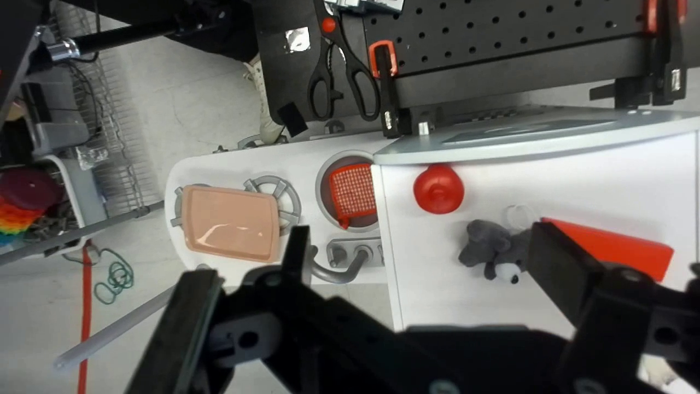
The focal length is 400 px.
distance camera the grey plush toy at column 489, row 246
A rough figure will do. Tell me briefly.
Somewhere near 13 inches.

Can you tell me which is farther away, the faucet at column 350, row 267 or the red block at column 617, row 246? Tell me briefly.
The more distant is the faucet.

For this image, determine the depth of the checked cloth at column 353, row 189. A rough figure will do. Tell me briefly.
Somewhere near 32 inches.

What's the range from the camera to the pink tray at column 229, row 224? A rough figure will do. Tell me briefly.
Its depth is about 33 inches.

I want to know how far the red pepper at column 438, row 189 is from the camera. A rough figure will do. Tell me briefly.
Around 12 inches.

